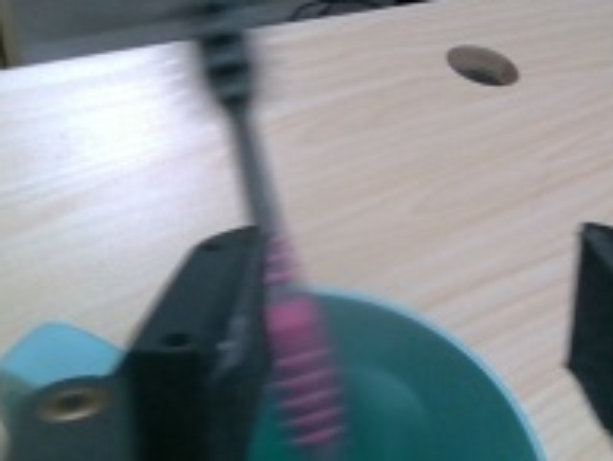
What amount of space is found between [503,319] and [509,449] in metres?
0.157

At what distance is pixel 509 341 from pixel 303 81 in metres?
0.196

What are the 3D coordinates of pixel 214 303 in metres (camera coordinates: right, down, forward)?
(-0.011, 0.009, 0.082)

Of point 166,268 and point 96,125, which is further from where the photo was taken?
point 96,125

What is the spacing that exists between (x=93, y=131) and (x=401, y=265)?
0.161 m

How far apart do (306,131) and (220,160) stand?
0.052m

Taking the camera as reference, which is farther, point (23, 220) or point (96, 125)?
point (96, 125)

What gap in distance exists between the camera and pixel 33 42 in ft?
4.898

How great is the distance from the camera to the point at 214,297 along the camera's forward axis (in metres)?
0.083

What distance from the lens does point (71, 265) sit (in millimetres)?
275

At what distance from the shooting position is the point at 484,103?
0.410 metres

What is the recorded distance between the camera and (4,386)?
142 mm

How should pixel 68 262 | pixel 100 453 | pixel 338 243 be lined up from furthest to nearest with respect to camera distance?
pixel 338 243
pixel 68 262
pixel 100 453

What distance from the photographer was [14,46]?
1388 millimetres

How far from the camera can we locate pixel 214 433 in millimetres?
74

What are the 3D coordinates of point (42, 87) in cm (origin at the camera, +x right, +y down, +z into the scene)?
(-13.2, -7.2, 35.6)

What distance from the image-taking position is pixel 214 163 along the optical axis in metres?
0.332

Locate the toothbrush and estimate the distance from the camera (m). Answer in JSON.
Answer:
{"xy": [296, 344], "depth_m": 0.102}
